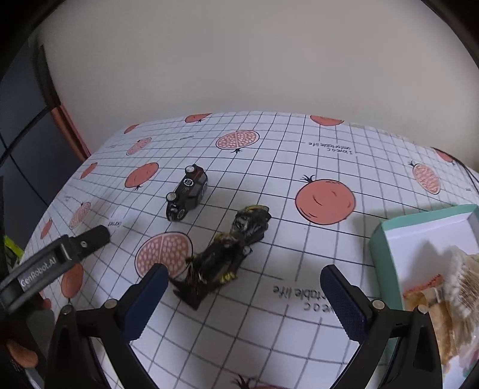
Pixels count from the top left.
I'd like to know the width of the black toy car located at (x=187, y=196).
30 millimetres or so.
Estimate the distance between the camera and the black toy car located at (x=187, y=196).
Roughly 186 millimetres.
